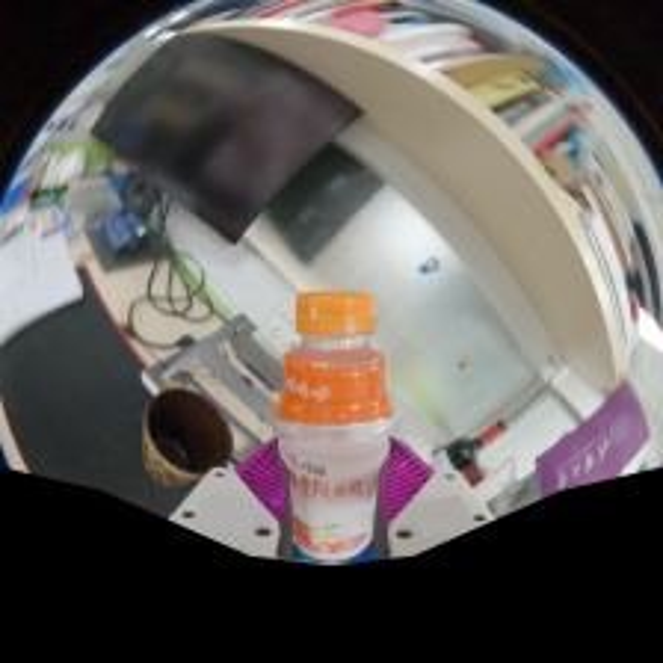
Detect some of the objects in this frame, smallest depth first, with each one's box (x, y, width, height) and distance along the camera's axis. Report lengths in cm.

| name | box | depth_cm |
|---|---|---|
| brown mug | [142, 382, 92, 103] | 24.6 |
| black cable | [124, 195, 92, 154] | 40.2 |
| gray metal stand | [145, 314, 139, 133] | 42.2 |
| white power strip | [260, 302, 39, 53] | 47.8 |

